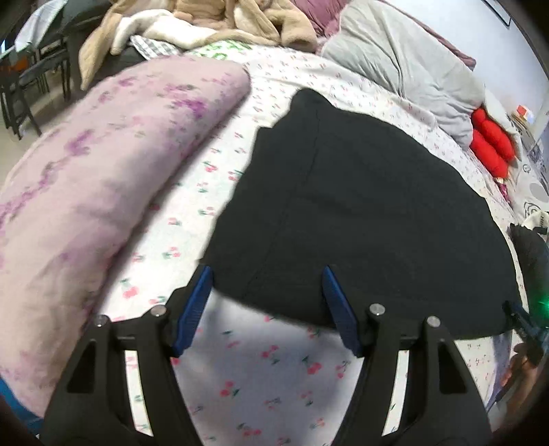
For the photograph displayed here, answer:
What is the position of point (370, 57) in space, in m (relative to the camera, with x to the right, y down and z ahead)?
(0.361, -0.562, 0.515)

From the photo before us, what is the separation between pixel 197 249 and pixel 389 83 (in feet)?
2.605

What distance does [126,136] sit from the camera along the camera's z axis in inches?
5.69

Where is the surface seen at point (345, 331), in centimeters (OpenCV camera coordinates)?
(3.4, 4.9, 7.9)

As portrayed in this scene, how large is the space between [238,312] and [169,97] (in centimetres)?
23.5

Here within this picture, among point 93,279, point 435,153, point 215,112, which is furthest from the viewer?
point 435,153

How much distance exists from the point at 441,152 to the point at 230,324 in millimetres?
626

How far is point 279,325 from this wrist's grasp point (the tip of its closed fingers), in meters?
0.052

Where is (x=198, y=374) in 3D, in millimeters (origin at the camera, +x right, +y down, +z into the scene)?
(-49, 113, 119)

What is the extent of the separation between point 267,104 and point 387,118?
0.930 ft

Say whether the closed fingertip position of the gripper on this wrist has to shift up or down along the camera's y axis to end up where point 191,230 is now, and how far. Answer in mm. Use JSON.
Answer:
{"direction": "up", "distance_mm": 24}

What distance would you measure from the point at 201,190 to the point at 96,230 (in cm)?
11.4

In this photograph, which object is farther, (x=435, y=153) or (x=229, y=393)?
(x=435, y=153)

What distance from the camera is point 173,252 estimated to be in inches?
6.52

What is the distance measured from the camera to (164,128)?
169 mm

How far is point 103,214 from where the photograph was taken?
0.117 meters

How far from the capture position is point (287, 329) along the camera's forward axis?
0.487ft

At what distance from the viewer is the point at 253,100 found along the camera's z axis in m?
0.343

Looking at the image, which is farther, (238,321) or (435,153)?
(435,153)

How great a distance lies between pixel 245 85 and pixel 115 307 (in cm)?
36.2

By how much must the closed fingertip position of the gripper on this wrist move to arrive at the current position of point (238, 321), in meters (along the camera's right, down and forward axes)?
(-0.020, 0.042, 0.015)

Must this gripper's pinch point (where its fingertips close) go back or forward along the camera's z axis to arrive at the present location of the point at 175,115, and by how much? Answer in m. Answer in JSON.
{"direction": "forward", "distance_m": 0.054}

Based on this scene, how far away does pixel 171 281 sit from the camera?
0.152 metres

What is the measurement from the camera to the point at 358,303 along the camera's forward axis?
0.081 m

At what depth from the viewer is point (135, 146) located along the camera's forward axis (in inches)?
5.65

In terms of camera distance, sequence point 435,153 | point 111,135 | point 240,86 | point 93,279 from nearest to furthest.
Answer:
point 93,279 < point 111,135 < point 240,86 < point 435,153

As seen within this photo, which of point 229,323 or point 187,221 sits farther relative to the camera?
point 187,221
